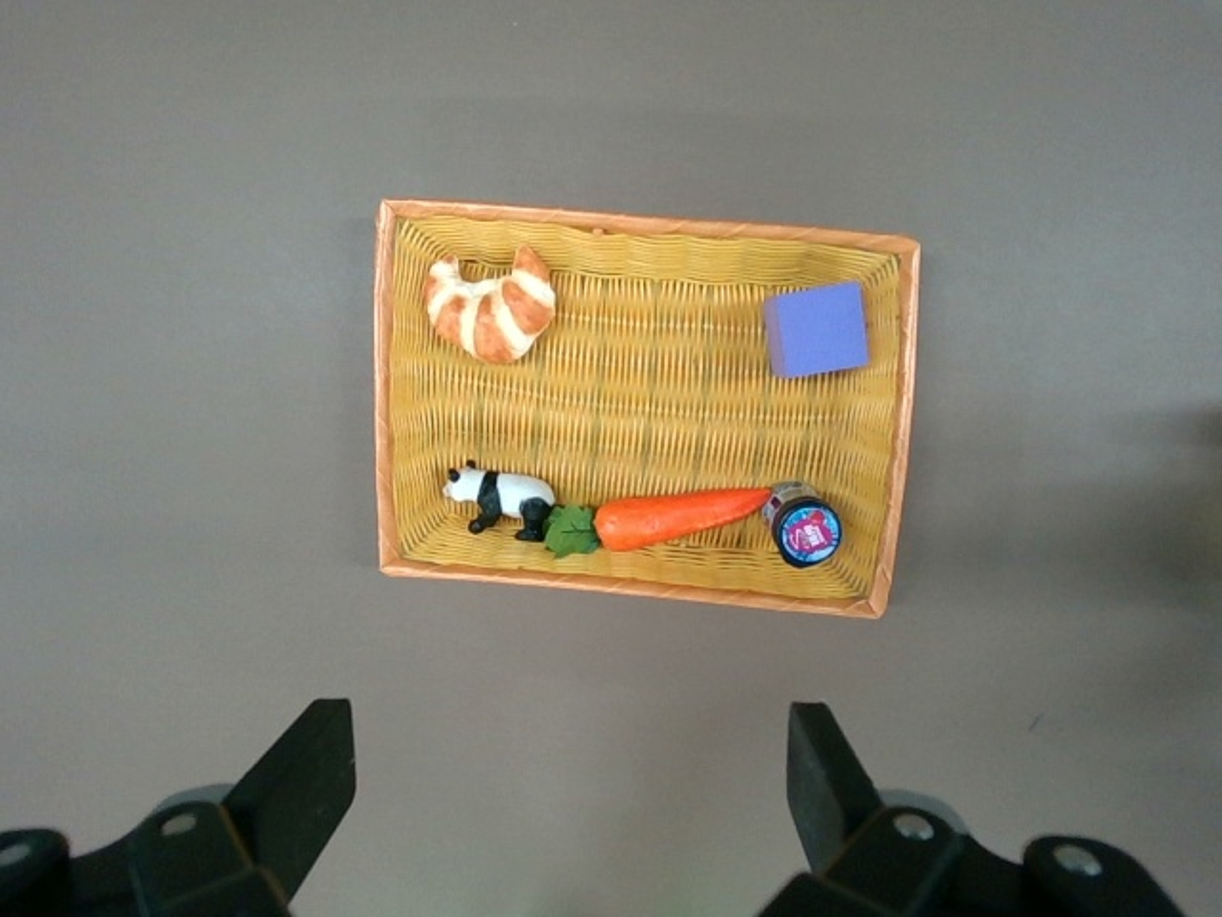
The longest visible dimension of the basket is 397 mm.
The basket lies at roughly 606 mm from the camera.
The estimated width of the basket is 281 mm.
